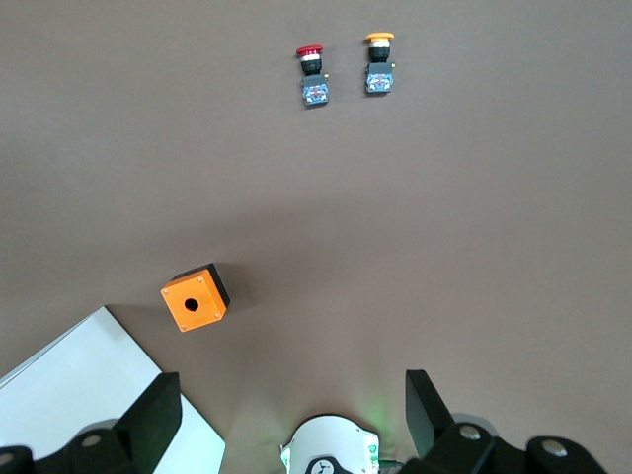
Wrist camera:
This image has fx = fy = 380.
Input: Need depth of the point at (328, 435) from the camera.
Output: 677 mm
Input: Find the distance between the orange-capped switch located at (376, 63) and the camera.
Output: 528 mm
Input: Depth of the red-capped button located at (311, 74) from the viewer?
Output: 544 mm
